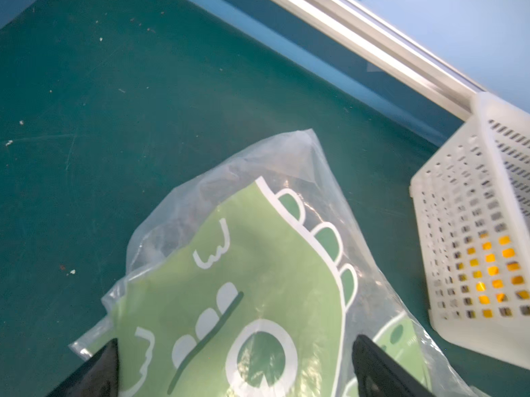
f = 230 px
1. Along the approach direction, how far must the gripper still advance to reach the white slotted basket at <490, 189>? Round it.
The white slotted basket at <490, 189>: 12 centimetres.
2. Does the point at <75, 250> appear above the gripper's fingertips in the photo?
Yes.
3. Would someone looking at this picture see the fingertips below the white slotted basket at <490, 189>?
Yes.
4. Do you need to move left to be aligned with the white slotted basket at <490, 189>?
No
